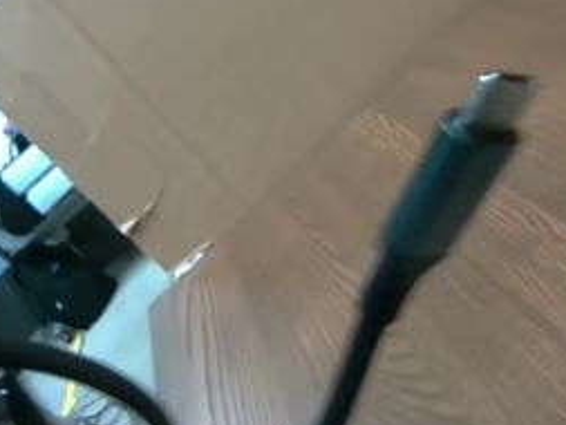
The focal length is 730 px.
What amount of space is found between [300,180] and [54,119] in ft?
1.102

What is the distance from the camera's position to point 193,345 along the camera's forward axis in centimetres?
88.4

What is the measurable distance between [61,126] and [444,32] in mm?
556

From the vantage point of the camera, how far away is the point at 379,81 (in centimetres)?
105.0

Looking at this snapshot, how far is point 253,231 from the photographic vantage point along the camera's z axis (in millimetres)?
999

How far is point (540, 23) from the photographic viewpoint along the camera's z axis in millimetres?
857

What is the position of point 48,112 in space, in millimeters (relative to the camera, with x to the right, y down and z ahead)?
(-303, -132, 960)

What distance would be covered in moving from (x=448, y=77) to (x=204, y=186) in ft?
1.222

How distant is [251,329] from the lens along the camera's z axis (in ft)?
2.660

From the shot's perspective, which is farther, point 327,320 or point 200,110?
point 200,110

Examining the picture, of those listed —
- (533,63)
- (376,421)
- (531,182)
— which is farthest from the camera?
(533,63)

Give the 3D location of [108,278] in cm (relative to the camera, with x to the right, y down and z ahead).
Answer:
(-77.0, 28.5, 335.4)

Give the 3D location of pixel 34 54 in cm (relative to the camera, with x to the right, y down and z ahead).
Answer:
(-31.5, -20.3, 93.4)

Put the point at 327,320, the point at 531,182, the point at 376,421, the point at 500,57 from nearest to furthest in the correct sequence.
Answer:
the point at 376,421 < the point at 531,182 < the point at 327,320 < the point at 500,57

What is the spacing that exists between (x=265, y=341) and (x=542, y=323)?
330 mm

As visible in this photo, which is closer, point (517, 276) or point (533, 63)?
point (517, 276)

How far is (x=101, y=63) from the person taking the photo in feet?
3.137

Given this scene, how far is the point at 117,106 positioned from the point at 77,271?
243.5 centimetres

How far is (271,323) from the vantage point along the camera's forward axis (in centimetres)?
79.2

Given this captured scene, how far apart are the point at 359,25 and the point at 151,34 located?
0.955 ft

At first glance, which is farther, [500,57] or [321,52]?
[321,52]

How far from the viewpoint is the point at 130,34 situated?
953mm

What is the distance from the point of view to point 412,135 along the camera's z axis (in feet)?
2.879
